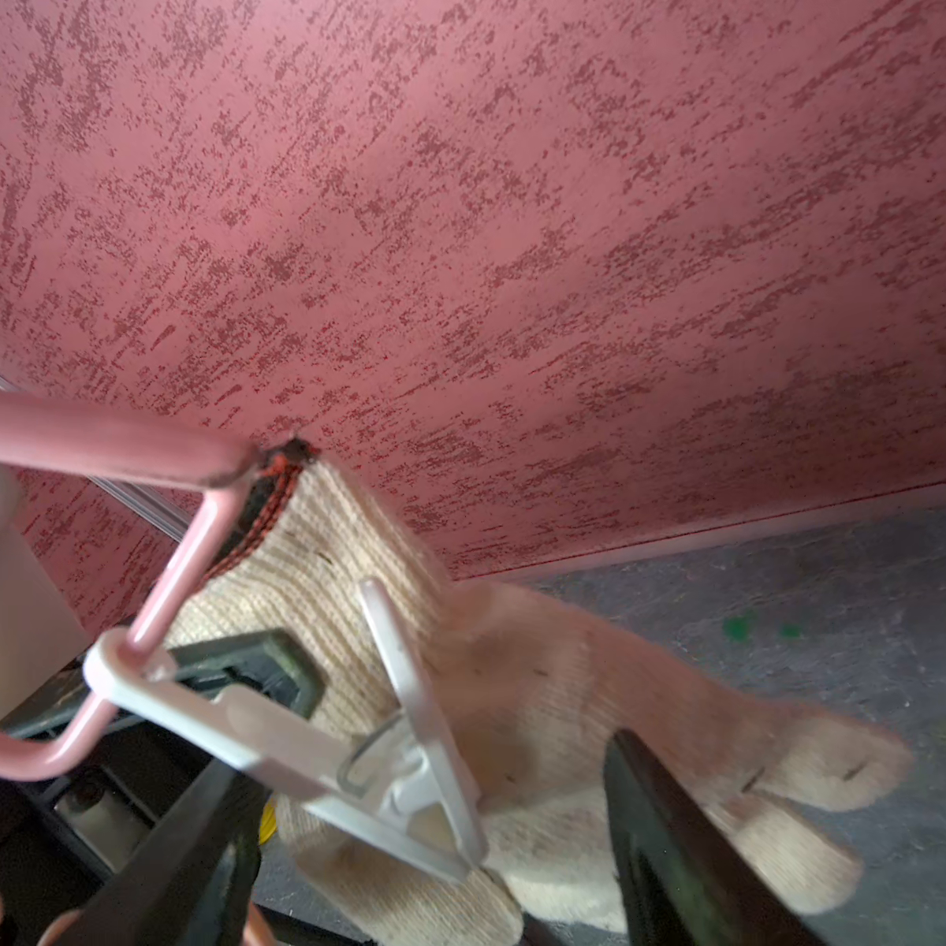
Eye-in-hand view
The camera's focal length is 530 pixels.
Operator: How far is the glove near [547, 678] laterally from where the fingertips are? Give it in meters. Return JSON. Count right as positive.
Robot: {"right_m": 0.023}
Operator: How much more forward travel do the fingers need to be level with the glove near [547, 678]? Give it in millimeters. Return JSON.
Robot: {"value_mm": 17}
